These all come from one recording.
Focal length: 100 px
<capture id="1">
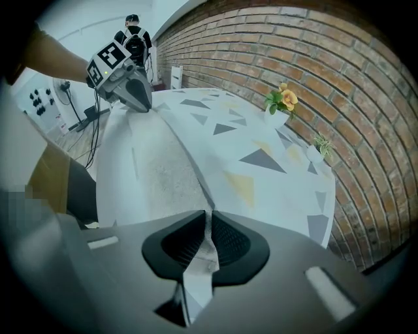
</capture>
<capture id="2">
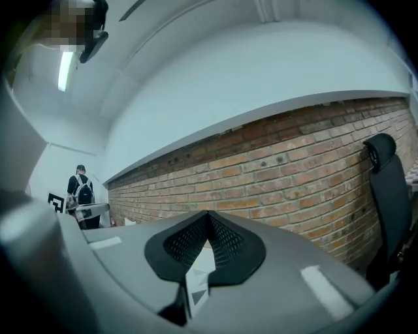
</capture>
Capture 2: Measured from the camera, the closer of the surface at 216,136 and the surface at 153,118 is the surface at 216,136.
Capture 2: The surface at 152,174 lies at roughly 83.4 cm from the camera.
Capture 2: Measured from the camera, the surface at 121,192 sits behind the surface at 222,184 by 64.2 cm.
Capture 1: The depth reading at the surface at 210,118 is 27.1 cm.
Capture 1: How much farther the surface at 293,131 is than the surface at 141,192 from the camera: 20.6 cm.
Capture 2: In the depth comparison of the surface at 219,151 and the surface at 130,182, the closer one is the surface at 219,151.
